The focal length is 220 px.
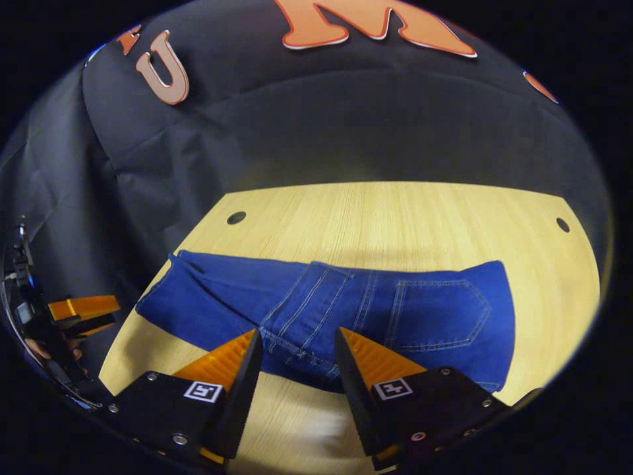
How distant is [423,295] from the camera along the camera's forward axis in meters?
0.234

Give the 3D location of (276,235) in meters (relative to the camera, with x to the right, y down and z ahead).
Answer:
(-0.079, -0.005, 0.413)

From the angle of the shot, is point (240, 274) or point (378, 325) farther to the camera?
point (240, 274)

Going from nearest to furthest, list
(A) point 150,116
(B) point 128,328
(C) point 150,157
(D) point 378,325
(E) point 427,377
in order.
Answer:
(E) point 427,377
(D) point 378,325
(B) point 128,328
(A) point 150,116
(C) point 150,157

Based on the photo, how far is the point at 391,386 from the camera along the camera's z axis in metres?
0.064

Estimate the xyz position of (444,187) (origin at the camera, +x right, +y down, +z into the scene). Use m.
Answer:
(0.309, -0.135, 0.428)

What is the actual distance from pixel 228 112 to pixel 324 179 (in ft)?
0.974

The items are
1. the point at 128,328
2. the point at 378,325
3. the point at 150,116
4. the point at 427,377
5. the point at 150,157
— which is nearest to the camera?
the point at 427,377

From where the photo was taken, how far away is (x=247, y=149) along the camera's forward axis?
0.458 metres

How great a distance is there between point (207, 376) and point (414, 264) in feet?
0.976

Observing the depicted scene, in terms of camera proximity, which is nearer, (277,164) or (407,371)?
(407,371)

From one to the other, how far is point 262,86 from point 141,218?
0.694 meters

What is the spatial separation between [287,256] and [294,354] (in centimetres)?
19.2

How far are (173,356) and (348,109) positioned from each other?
0.573m

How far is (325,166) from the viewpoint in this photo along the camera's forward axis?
0.469m

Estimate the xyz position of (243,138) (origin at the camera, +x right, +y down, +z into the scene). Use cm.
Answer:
(-16.5, -26.8, 42.9)

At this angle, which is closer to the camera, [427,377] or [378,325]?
[427,377]

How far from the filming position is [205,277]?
1.124ft

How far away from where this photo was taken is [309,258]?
344 millimetres

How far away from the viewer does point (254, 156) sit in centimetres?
47.5

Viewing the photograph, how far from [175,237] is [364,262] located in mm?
737

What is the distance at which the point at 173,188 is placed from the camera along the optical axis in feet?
1.942

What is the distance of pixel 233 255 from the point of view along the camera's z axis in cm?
39.0
